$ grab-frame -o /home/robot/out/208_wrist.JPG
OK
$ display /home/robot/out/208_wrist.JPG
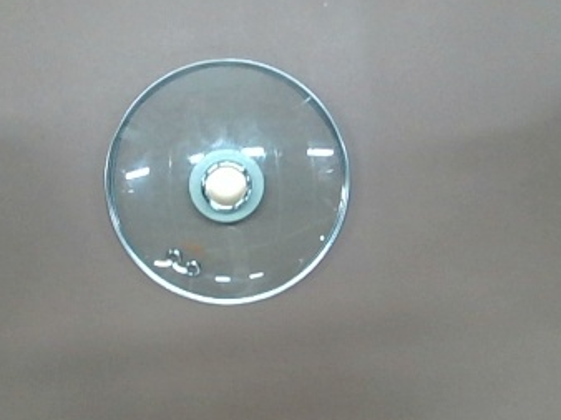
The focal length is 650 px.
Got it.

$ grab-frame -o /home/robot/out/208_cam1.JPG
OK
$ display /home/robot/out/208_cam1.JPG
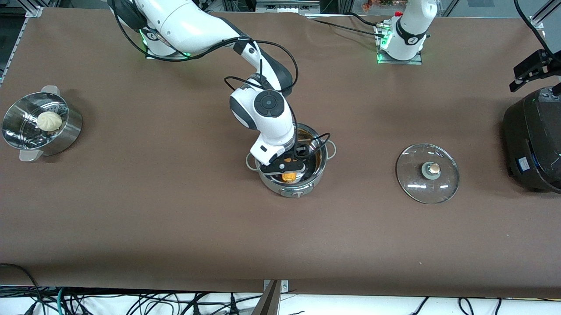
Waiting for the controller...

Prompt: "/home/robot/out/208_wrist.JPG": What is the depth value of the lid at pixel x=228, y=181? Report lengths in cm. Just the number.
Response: 58.3

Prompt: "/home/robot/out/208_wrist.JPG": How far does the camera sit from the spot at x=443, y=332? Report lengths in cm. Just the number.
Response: 65.9

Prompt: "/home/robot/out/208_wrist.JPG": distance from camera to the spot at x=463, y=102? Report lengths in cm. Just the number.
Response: 64.7

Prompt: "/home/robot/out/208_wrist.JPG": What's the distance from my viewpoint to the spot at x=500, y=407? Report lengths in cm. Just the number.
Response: 66.7

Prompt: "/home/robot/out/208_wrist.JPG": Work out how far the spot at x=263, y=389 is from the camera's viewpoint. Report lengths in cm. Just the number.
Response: 64.9

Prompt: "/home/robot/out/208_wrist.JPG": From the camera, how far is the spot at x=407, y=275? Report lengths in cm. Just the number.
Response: 65.3

